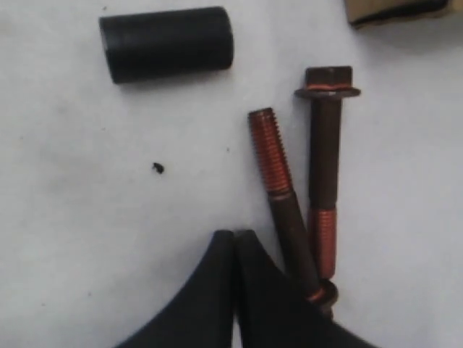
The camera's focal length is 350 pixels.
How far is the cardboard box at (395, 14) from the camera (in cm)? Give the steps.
Physical span ~ 3.2 cm
Endpoints: (347, 14), (447, 14)
Apparent span = 447 - 347 = 100 px
Depth = focal length * physical span / apparent span = 350 * 3.2 / 100 = 11.2 cm
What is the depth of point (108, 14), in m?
0.104
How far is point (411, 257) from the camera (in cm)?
14.8
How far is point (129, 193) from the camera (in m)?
0.113
